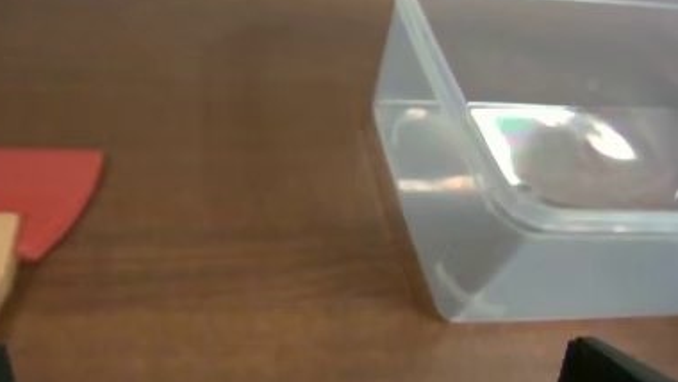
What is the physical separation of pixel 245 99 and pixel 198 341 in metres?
0.168

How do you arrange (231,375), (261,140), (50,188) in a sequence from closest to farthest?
1. (231,375)
2. (50,188)
3. (261,140)

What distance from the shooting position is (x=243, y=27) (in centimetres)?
41.7

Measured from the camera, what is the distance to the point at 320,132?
0.357 meters

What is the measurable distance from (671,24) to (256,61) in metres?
0.264

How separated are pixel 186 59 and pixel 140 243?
0.499 feet

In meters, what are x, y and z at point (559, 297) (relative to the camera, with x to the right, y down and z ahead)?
(0.100, 0.048, 0.277)

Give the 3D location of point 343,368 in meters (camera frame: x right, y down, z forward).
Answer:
(0.001, 0.078, 0.258)

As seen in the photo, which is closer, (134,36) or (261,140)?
(261,140)

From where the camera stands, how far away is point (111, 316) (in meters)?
0.250

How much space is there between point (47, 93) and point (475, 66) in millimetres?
264

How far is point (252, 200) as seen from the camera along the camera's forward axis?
310 millimetres

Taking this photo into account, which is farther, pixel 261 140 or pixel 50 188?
pixel 261 140

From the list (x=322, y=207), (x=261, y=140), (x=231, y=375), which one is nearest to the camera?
(x=231, y=375)

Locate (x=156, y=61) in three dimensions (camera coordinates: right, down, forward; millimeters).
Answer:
(-122, -86, 372)

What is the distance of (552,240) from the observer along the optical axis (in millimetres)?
224

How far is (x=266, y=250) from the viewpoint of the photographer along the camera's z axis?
0.953 ft

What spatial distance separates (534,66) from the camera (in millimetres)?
379

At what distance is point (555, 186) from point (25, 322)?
0.300 metres

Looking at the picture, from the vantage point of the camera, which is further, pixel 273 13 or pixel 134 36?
pixel 273 13

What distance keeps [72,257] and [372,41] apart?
0.886ft

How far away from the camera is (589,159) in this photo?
15.33 inches

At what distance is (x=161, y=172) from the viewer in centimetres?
31.0
